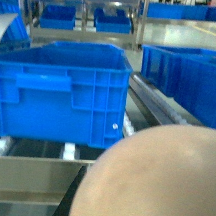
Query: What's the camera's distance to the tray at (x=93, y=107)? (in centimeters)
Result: 42.1 cm
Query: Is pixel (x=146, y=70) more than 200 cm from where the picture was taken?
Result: no
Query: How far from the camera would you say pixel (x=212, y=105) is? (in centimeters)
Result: 60.9 cm
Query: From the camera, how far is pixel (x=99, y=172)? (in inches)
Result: 3.4 in
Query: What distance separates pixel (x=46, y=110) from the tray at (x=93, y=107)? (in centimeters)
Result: 9.3 cm
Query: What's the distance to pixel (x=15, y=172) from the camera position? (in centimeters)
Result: 36.6 cm
